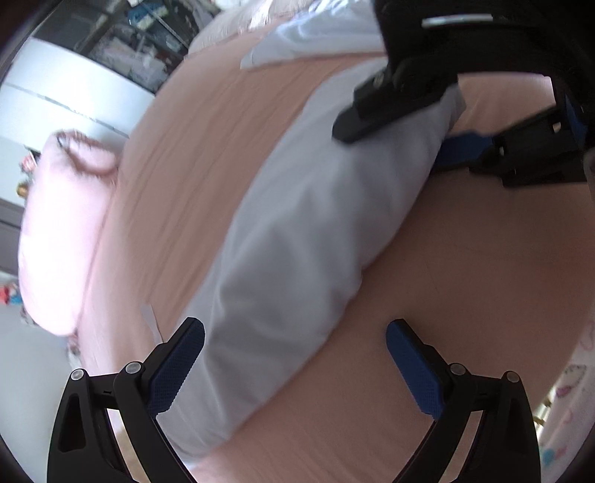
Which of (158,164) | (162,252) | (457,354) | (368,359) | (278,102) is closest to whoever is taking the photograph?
(457,354)

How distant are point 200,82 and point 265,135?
0.432 meters

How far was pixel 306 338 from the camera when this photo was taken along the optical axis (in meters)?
0.137

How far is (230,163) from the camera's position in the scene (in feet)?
0.784

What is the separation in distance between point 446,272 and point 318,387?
0.354 feet

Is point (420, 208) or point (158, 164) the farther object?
point (158, 164)

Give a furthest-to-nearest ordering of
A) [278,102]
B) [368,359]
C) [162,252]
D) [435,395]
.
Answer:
[162,252]
[278,102]
[368,359]
[435,395]

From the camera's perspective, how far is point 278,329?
143mm

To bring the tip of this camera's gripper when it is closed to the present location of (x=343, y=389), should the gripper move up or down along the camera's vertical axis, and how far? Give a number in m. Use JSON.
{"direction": "down", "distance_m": 0.051}

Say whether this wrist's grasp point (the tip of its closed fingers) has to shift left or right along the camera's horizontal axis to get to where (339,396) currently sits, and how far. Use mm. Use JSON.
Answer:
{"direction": "right", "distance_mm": 29}

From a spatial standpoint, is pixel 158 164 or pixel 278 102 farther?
pixel 158 164

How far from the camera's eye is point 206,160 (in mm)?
273

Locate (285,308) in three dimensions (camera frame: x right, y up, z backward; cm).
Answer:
(-0.5, -3.4, -14.0)

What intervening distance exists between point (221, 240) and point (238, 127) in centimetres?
15.0

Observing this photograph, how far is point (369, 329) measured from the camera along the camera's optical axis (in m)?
0.126

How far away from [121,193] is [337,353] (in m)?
0.773

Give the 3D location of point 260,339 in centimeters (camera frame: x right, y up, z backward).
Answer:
(-2.2, -5.8, -14.6)

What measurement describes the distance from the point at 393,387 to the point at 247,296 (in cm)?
10.7

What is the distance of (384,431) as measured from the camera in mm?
102

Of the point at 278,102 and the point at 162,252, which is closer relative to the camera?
the point at 278,102

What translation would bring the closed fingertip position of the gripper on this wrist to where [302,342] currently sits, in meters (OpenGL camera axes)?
(0.006, -0.021, -0.008)

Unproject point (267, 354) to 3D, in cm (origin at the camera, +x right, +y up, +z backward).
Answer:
(-1.8, -6.9, -14.5)

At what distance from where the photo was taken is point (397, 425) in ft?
0.326

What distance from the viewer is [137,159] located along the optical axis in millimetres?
555

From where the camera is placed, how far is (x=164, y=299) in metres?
0.260

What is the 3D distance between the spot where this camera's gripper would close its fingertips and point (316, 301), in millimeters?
15

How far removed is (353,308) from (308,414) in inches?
3.28
